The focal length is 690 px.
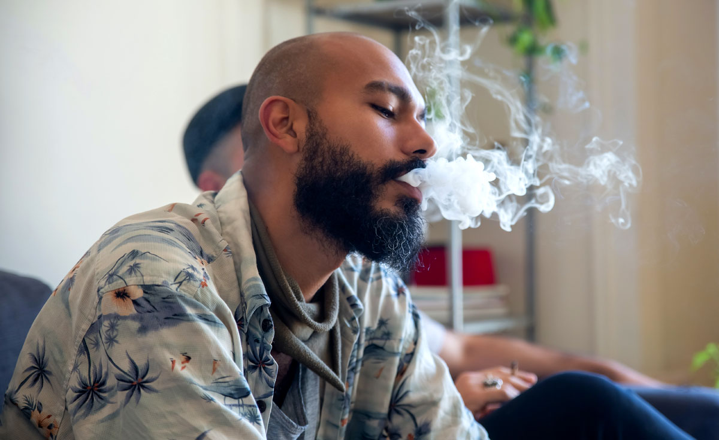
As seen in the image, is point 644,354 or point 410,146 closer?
point 410,146

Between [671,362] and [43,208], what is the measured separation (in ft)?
6.19

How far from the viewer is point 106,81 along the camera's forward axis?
1604mm

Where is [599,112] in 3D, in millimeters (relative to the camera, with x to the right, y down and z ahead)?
(782, -352, 2252)

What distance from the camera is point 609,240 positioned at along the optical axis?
2.28 m

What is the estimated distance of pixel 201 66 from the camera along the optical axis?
6.16 feet

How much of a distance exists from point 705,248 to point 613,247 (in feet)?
0.89

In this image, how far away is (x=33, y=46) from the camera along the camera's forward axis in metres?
1.46

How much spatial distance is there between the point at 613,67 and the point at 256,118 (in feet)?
5.09

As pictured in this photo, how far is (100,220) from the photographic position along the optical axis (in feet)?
5.09

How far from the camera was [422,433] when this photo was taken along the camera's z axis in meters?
1.09

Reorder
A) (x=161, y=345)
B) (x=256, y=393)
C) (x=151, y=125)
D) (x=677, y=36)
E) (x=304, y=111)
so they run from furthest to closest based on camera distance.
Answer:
(x=677, y=36) > (x=151, y=125) > (x=304, y=111) > (x=256, y=393) > (x=161, y=345)

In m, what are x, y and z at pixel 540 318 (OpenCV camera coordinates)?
(0.65, 0.36, 2.50)

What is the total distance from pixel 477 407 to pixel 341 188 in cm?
58

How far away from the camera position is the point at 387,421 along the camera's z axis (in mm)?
1121

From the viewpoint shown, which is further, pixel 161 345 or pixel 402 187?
pixel 402 187

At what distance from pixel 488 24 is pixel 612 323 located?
3.62ft

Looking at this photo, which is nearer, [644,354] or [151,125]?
[151,125]

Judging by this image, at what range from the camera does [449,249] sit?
2.17 m

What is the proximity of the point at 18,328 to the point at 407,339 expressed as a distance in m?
0.62

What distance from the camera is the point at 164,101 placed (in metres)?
1.76

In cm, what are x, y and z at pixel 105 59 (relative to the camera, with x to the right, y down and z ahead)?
(-59, -37, 160)

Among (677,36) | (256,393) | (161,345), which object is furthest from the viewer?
(677,36)
